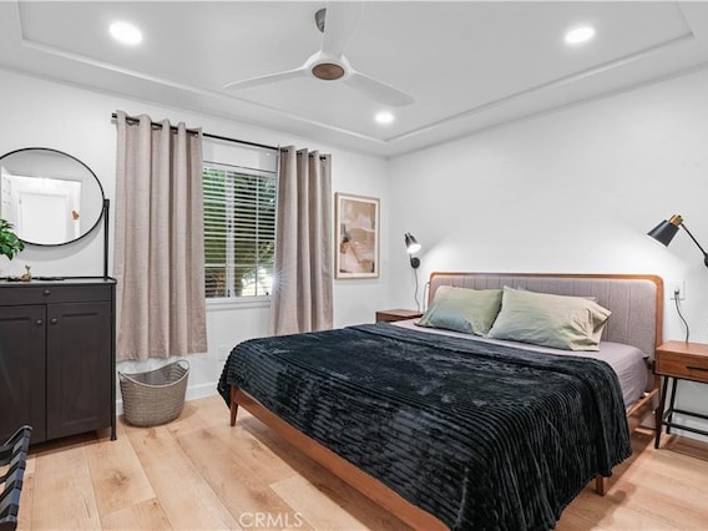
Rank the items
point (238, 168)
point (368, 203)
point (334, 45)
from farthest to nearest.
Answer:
point (368, 203) > point (238, 168) > point (334, 45)

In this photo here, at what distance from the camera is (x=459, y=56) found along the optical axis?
2.71 m

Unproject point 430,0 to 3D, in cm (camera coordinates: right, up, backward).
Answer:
(40, 138, -214)

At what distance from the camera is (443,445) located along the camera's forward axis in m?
1.50

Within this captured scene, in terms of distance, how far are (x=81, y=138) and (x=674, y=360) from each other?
433 cm

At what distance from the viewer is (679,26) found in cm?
233

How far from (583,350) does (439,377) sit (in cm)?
120

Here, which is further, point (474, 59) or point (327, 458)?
point (474, 59)

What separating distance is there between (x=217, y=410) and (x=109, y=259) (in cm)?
146

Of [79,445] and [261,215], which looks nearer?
[79,445]

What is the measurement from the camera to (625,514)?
76.2 inches

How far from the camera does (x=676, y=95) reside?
9.32 ft

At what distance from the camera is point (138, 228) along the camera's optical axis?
10.6 ft

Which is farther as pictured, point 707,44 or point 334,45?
point 707,44

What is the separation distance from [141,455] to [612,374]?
2815 mm

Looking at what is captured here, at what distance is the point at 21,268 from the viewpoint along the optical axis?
2.92 metres

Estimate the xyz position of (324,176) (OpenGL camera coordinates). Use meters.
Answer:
(-0.31, 0.94, -4.34)

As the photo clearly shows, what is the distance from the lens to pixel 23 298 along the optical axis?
250cm

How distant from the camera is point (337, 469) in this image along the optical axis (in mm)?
1987

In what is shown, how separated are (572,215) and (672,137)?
2.73 feet

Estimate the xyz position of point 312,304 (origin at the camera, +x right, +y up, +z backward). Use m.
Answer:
(-0.43, -0.40, -4.24)

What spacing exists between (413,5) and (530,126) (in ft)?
6.41

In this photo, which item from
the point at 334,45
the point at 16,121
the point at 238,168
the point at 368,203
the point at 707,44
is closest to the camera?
the point at 334,45
